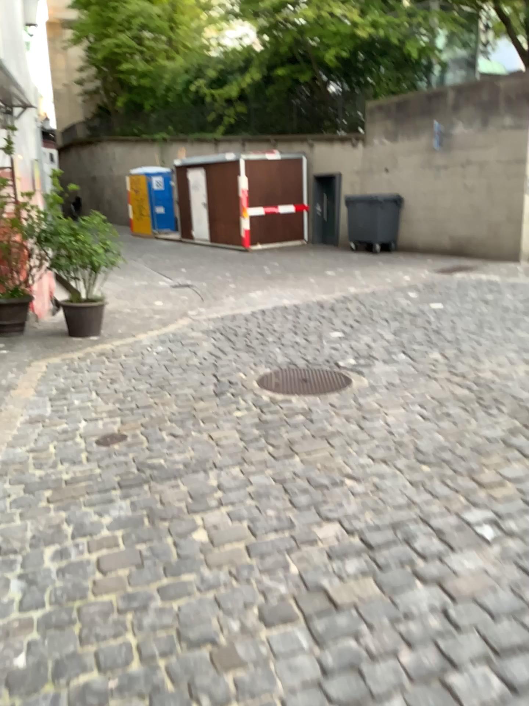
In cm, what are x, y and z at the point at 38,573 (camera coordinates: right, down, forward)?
(-87, 85, 222)

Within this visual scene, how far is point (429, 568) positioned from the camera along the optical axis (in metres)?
2.20

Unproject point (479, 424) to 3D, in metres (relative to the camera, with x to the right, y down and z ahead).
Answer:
(1.30, 0.45, 3.52)

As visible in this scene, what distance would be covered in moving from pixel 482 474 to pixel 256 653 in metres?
1.60

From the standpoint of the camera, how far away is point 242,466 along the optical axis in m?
3.06

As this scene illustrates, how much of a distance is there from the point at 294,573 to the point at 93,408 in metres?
2.30

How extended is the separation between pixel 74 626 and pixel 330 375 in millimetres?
2908

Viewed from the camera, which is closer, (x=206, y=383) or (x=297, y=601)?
(x=297, y=601)

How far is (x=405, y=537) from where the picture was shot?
7.83 ft

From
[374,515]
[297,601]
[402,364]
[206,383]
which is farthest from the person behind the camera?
[402,364]

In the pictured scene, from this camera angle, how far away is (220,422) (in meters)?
3.68

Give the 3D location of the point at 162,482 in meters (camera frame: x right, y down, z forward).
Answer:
(-0.52, 0.66, 2.90)

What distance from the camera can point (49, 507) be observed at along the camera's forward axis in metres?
2.69

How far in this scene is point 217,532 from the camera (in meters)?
2.46

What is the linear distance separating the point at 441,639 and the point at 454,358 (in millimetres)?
3304

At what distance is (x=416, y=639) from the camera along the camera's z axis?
73.0 inches

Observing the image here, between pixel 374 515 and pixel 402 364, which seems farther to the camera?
pixel 402 364

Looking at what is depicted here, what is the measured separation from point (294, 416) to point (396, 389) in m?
0.92

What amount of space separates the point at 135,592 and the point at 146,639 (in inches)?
9.7

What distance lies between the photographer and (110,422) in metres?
3.76

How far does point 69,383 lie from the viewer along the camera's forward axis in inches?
182

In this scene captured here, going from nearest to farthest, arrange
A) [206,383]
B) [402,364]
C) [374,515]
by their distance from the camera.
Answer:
[374,515] < [206,383] < [402,364]
